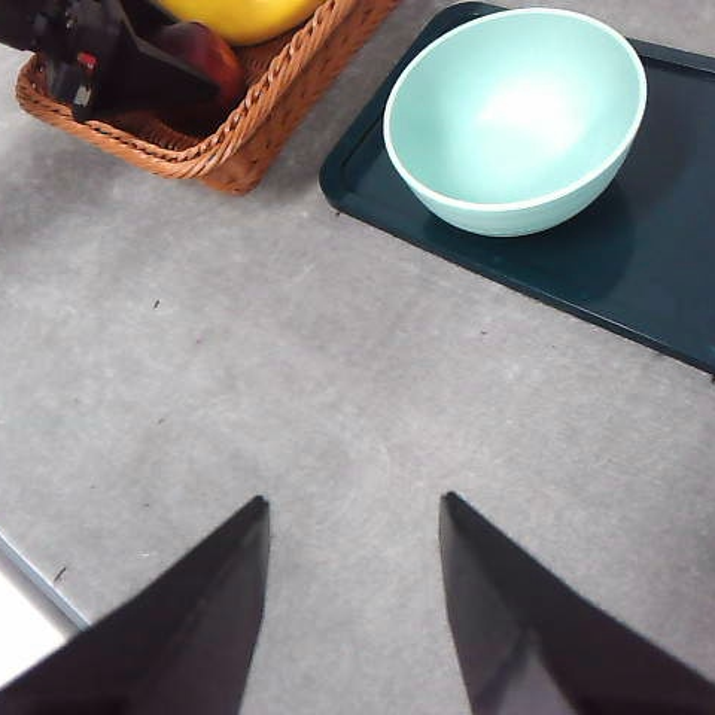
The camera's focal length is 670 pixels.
Question: how far forward along the gripper's axis is the tray at <691, 256> relative to the finger tips
Measure in inches.
Answer: about 8.3 in

Question: Along the gripper's pointing direction, how far is the fingertip plane from the banana? Measure in inches.
Answer: about 14.8 in

Question: Straight-line distance, gripper fingertips to the teal bowl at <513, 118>? Measure in inches.
Answer: about 12.0 in

